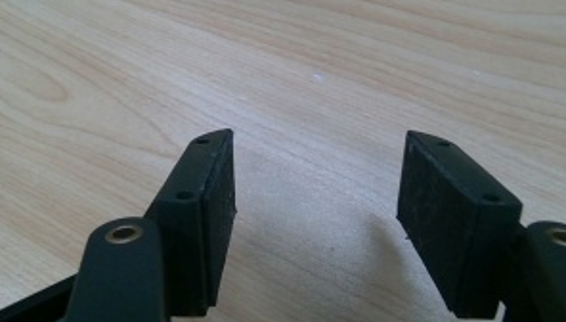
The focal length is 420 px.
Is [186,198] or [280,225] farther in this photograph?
[280,225]

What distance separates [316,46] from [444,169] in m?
0.084

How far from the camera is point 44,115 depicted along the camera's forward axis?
0.451ft

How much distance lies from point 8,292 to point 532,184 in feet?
0.487

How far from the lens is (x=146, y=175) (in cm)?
12.6

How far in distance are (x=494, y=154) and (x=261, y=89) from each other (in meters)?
0.077

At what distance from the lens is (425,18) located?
0.513 feet

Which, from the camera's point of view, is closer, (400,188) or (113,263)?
(113,263)

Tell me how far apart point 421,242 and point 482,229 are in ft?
0.097

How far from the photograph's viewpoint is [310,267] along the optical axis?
111 mm

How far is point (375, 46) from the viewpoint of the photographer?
150 millimetres

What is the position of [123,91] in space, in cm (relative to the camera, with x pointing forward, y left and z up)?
(14.2, 5.5, 2.4)

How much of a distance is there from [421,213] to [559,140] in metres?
0.071

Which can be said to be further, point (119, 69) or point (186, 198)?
point (119, 69)

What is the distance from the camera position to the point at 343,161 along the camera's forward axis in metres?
0.127

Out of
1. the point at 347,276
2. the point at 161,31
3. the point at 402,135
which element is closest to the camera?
the point at 347,276

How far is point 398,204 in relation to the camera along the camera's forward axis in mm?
120

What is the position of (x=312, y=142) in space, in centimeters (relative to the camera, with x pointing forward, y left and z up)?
(13.0, -0.9, 0.6)

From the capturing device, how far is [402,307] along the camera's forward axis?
0.106 meters

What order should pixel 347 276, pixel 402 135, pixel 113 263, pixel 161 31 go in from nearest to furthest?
1. pixel 113 263
2. pixel 347 276
3. pixel 402 135
4. pixel 161 31

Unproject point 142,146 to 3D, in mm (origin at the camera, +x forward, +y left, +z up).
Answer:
(131, 44, 5)

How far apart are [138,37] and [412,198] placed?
11.6 cm

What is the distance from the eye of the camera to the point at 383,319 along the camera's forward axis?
4.12 inches
